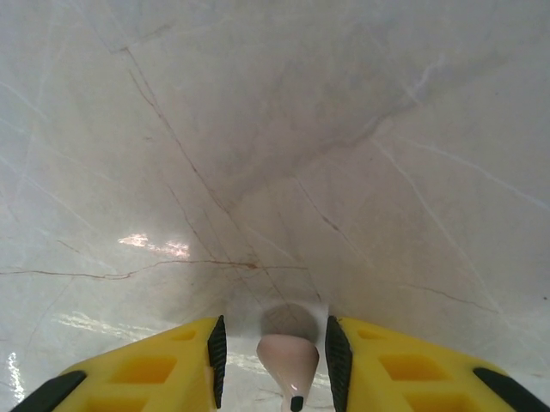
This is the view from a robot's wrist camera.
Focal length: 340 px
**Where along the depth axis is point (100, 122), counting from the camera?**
It's about 7.9cm away.

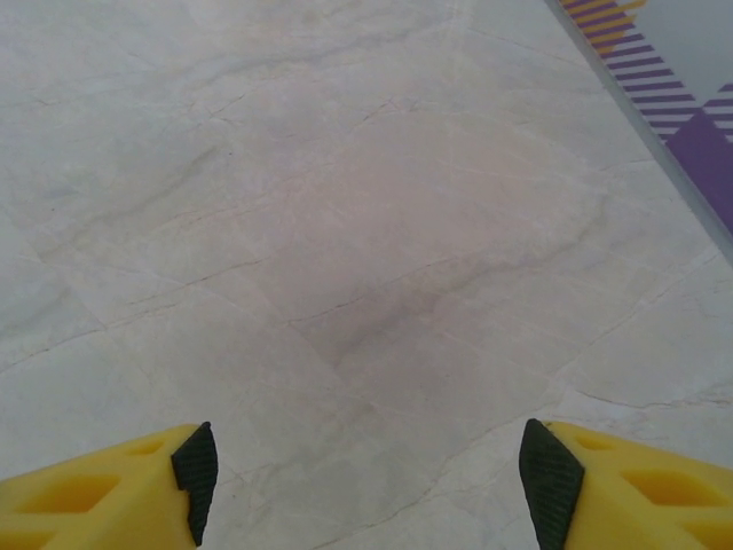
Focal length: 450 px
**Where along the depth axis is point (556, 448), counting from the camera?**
It's about 7.7cm away.

